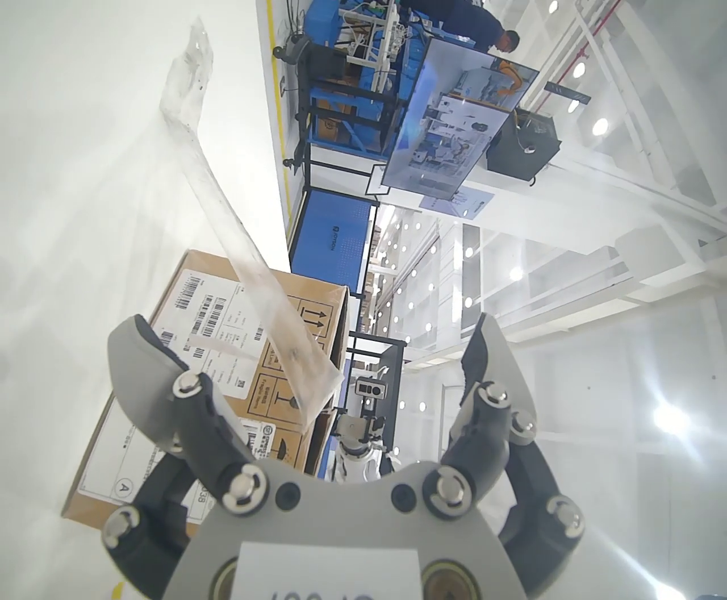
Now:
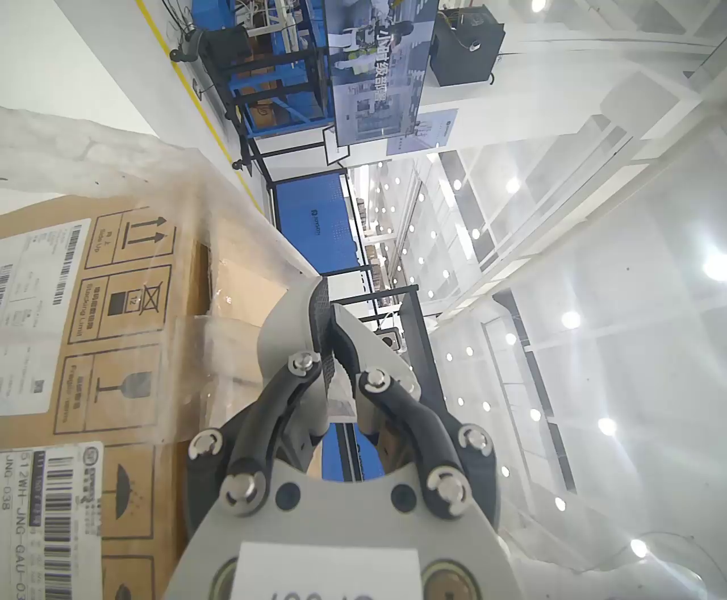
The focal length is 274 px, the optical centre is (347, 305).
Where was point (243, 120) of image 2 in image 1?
[309, 127]
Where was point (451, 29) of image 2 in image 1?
[516, 127]
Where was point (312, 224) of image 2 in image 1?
[331, 238]
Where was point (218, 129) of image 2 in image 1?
[285, 125]
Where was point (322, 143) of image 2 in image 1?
[369, 175]
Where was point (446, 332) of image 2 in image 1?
[408, 380]
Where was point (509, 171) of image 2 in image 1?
[518, 260]
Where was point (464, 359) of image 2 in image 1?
[415, 413]
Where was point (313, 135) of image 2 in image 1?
[364, 164]
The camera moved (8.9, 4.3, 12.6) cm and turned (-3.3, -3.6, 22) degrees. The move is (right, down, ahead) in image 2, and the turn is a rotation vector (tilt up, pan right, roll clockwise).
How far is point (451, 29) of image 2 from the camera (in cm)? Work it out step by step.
Same point in image 1: (516, 127)
Lens distortion: too large to triangulate
Depth ≈ 249.1 cm
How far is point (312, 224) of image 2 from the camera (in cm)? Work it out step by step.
Same point in image 1: (331, 238)
Lens distortion: small
Without the rotation = (331, 238) rotated by (3.3, 3.6, -22) degrees = (321, 230)
Disparity in x = 321 − 312 = 9 px, too small to triangulate
Depth ≈ 355.5 cm
